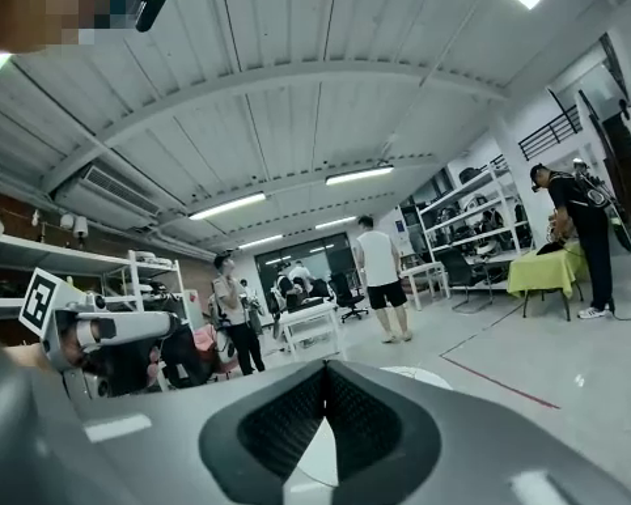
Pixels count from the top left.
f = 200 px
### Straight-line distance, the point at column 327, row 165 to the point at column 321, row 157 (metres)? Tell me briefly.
Around 0.29 meters.

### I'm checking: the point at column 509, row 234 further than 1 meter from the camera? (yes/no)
Yes

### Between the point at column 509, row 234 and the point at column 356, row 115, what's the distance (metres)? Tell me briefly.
roughly 3.15 meters

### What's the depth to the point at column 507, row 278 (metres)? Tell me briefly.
About 2.44 meters.

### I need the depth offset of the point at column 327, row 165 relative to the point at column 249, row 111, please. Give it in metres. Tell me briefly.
Roughly 1.48 meters farther from the camera.

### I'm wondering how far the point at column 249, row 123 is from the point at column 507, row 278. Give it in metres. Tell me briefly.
roughly 4.37 meters

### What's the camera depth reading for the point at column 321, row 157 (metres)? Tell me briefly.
3.06 meters, roughly.

